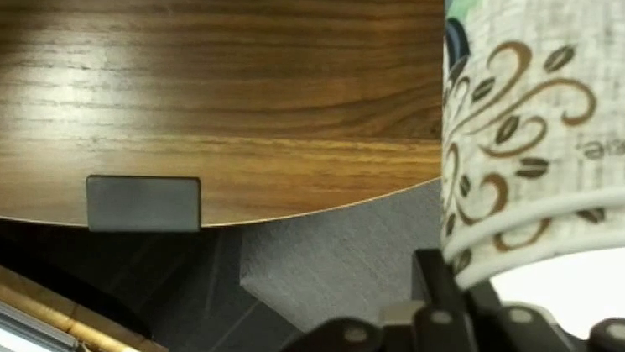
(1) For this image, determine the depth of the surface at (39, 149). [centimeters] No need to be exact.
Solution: 28 cm.
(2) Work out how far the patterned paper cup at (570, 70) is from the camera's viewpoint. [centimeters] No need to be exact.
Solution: 14 cm.
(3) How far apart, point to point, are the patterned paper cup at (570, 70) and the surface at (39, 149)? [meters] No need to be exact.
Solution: 0.23 m.
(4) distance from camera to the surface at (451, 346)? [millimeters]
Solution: 111 mm.
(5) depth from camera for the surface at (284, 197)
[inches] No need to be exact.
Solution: 12 in.
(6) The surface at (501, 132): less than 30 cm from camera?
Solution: Yes.
